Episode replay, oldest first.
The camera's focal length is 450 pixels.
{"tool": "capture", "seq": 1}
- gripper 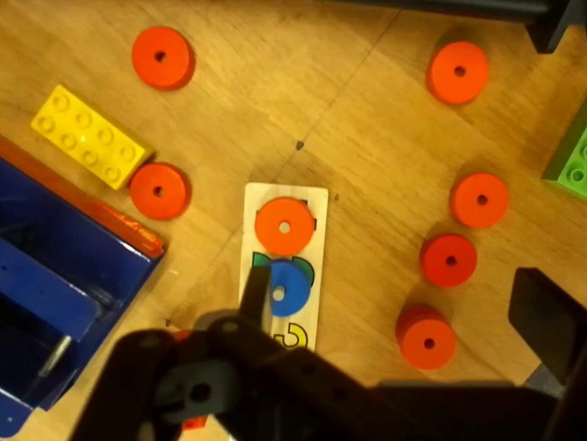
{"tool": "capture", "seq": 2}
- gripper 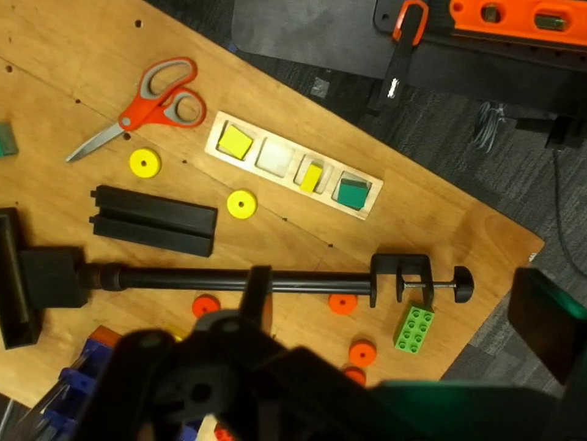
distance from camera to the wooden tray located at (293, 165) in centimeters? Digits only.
54.1

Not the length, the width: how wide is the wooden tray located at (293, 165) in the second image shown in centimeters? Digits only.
5.3

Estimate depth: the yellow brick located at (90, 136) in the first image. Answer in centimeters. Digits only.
27.0

